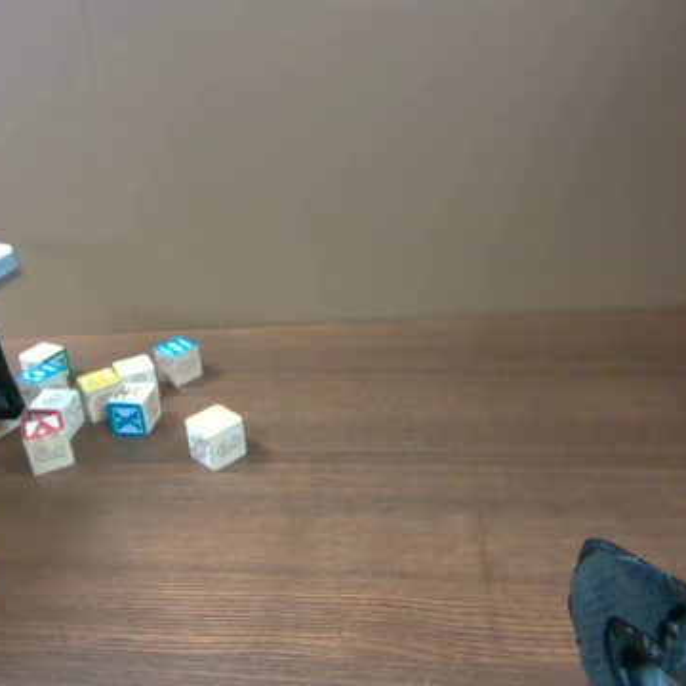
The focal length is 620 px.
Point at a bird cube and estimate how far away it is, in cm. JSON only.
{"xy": [134, 406], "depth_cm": 45.8}
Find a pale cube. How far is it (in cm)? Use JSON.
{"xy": [134, 368], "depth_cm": 50.4}
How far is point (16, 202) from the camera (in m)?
0.61
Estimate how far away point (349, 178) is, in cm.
56.6
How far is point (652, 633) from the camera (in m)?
0.07
